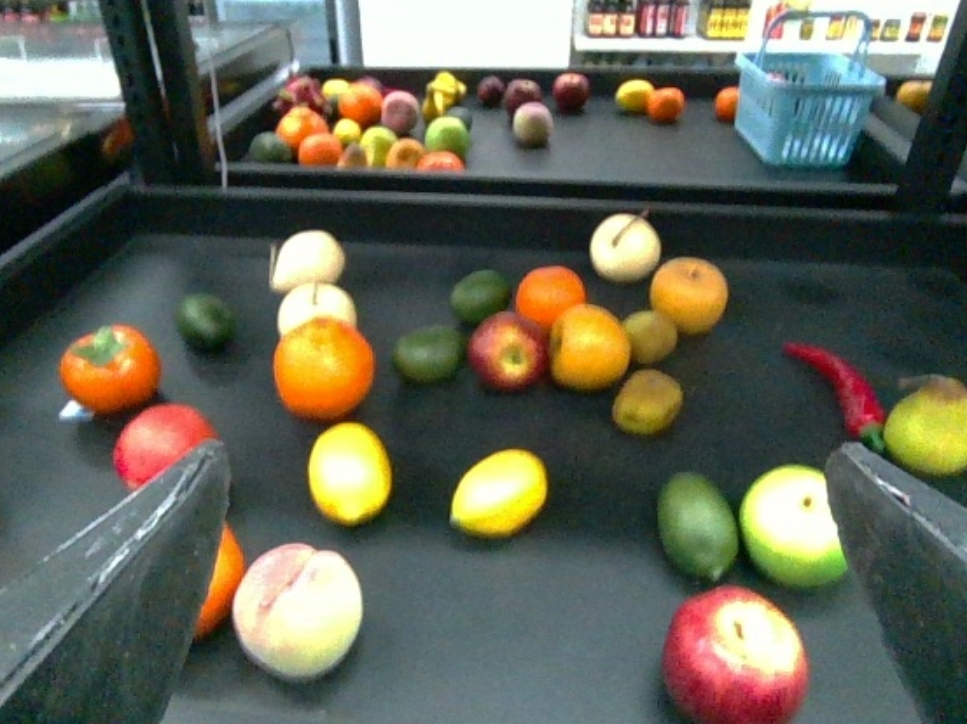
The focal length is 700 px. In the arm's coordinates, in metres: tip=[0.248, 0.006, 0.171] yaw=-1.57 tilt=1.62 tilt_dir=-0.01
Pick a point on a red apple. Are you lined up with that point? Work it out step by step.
Red apple: pixel (731, 654)
Going straight down, the gripper lands: below the image
Error right in the image ≈ 0.140 m
Error up in the image ≈ 0.189 m
Image right, in the arm's axes = (cos(yaw), sin(yaw)) = (cos(-1.57), sin(-1.57)) = (0.001, -1.000)
Image up, in the arm's axes = (-sin(yaw), cos(yaw)) = (1.000, 0.001)
Move = error right × image right + error up × image up = 0.140 × (0.001, -1.000) + 0.189 × (1.000, 0.001) = (0.189, -0.140) m
New position = tip + move = (0.248, 0.006) + (0.189, -0.140) = (0.437, -0.134) m
Distance to move = √(0.189² + (-0.140)²) = 0.235 m
Lined up (within 0.02 m)? 0.235 ≥ 0.02, so no
